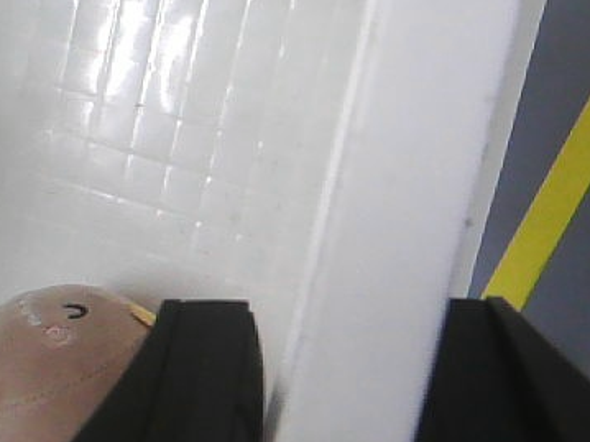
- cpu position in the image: Cpu not found
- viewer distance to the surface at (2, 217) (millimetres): 354
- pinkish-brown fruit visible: True
